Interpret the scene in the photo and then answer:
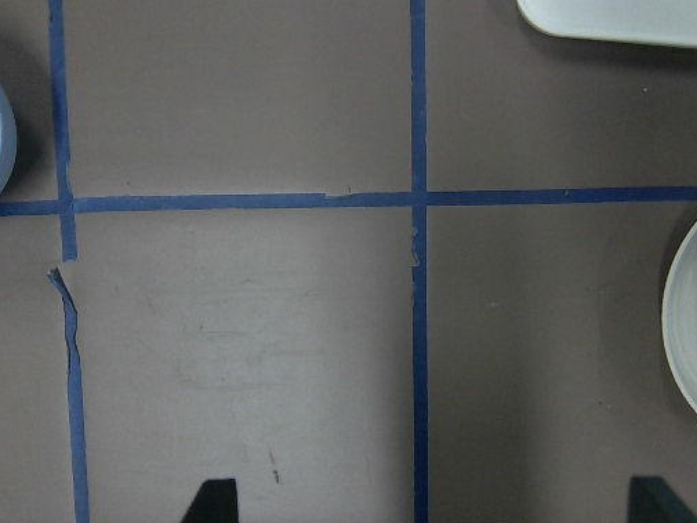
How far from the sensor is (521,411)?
1.475 ft

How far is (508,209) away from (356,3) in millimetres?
174

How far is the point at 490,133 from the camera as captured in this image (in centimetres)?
43.5

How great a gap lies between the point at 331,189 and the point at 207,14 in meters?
0.144

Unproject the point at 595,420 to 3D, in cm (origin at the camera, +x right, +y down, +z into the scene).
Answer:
(17.6, 11.3, 44.8)

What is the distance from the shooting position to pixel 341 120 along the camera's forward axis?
1.438 feet

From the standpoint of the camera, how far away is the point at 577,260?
17.28 inches

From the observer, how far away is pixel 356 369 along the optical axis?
452mm

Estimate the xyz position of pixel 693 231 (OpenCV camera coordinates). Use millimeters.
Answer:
(224, -20, 404)

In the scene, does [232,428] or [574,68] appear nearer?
[574,68]

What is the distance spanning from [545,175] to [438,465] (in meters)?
0.219

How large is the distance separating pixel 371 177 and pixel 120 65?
7.34 inches

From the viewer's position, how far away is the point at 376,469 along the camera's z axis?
45.7 cm

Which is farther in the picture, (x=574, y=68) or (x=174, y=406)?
(x=174, y=406)

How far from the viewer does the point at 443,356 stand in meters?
0.449

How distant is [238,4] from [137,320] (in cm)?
22.8

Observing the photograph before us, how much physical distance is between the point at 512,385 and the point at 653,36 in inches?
10.13

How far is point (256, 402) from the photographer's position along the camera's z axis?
17.98 inches

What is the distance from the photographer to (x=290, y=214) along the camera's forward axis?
0.445 meters

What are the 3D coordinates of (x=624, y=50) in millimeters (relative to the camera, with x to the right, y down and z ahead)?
(188, -144, 426)
